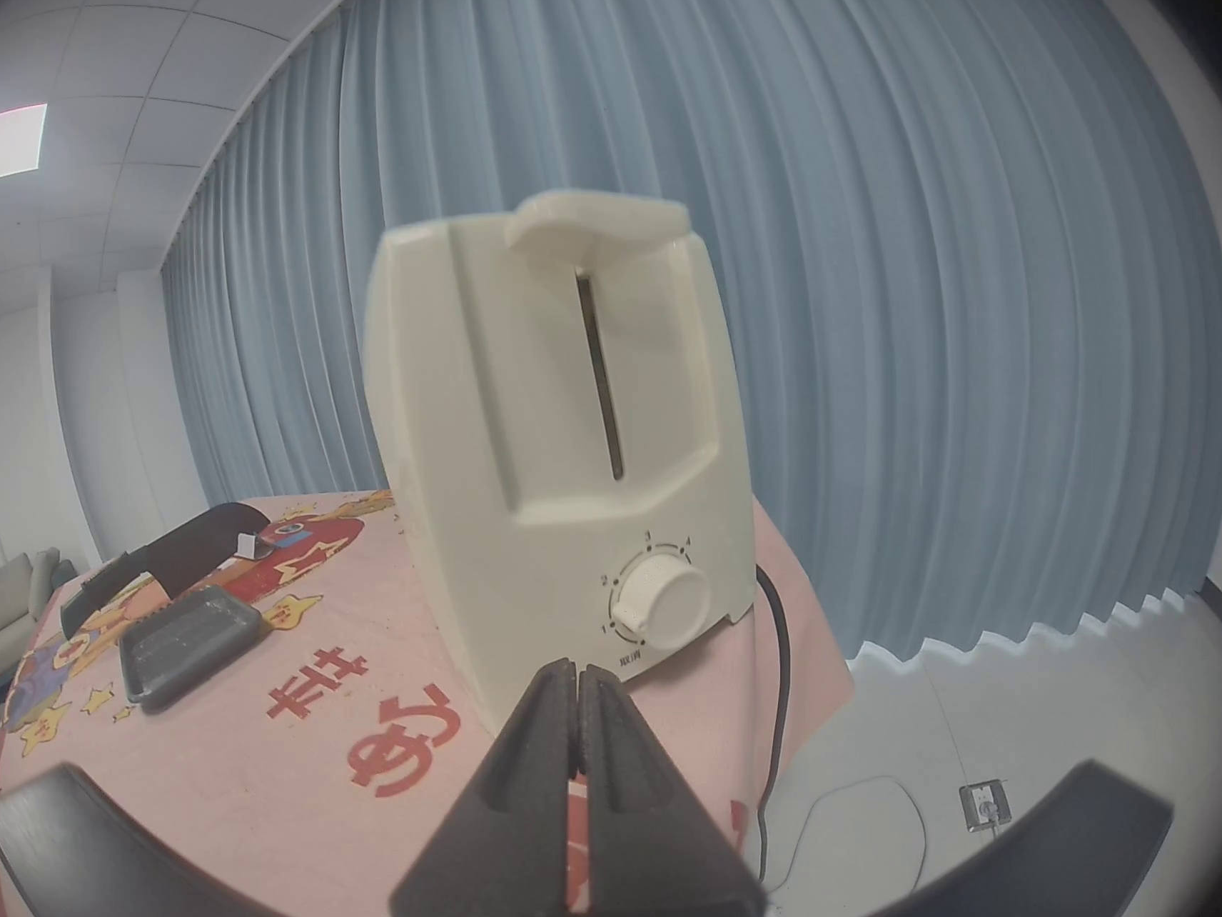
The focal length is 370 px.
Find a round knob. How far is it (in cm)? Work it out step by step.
Position in the image: (664, 593)
Edge pixels: (641, 637), (690, 564)
Apparent span = sqrt((690 - 641)^2 + (637 - 564)^2) = 88 px
True span ≈ 2.7 cm
Depth = focal length * true span / apparent span = 370 * 2.7 / 88 = 11.4 cm
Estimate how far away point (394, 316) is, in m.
0.082
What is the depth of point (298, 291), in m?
1.199
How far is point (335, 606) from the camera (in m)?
0.215
